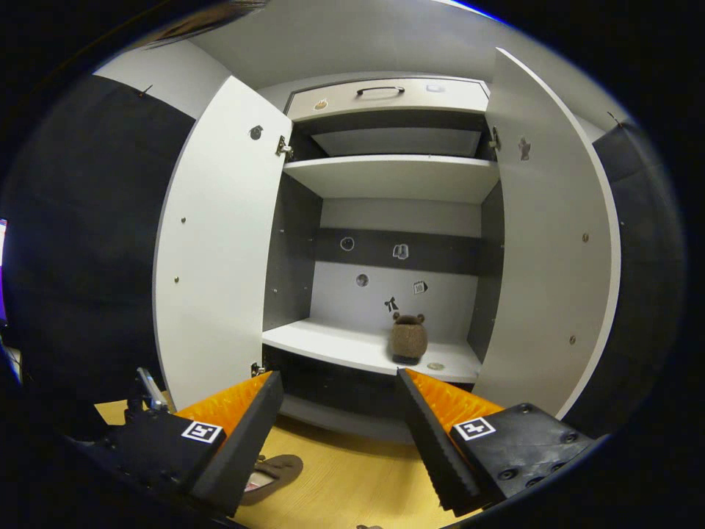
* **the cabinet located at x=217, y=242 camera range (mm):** 350
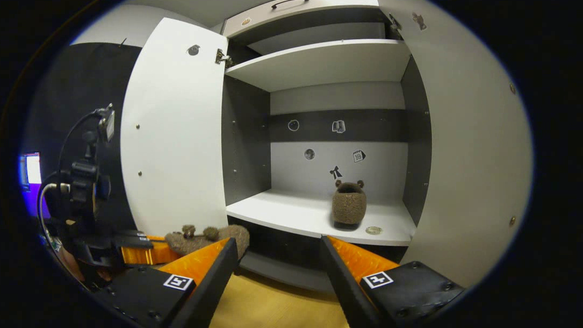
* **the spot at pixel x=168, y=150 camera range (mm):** 286
